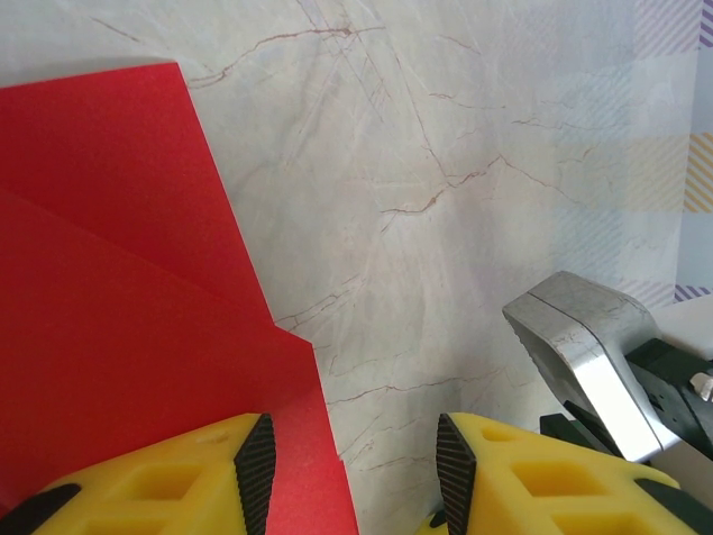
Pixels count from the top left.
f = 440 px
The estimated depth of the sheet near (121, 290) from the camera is 7.1 cm.
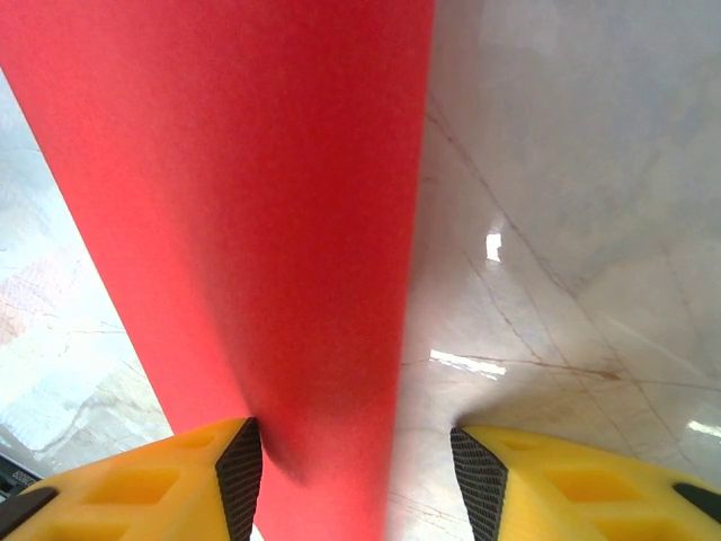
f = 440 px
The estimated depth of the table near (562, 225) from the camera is 5.6 cm.
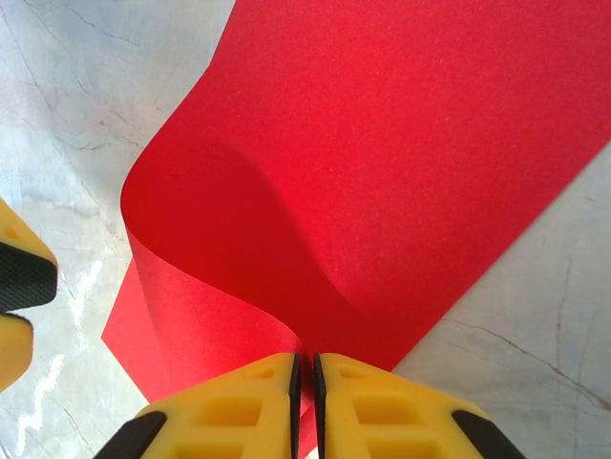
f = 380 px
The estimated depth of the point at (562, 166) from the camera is 7.2 cm.
